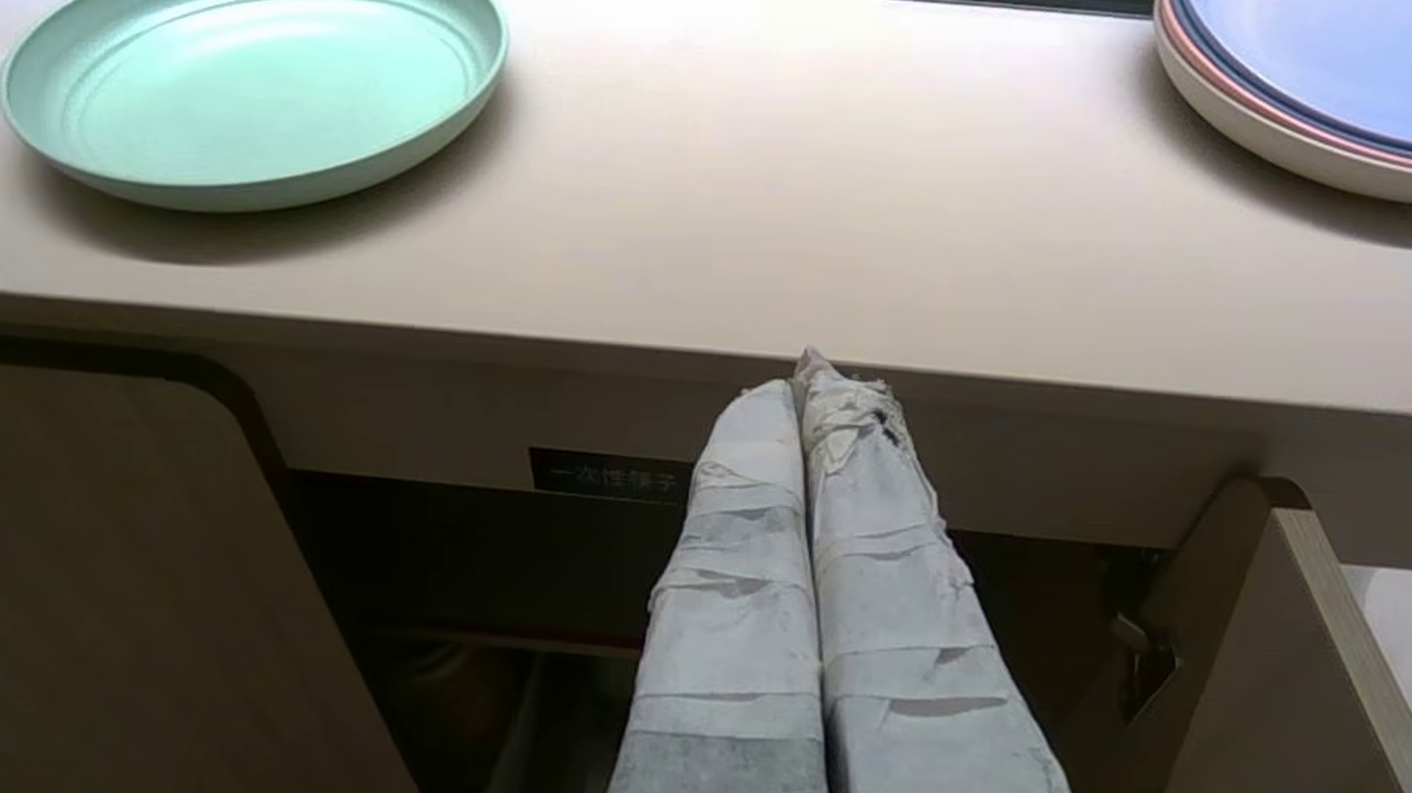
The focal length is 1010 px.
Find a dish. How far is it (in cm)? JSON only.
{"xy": [254, 67], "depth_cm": 43.2}
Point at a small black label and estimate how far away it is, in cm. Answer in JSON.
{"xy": [611, 474], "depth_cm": 40.6}
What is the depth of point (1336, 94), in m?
0.417
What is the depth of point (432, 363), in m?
0.360
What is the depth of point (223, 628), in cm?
50.6
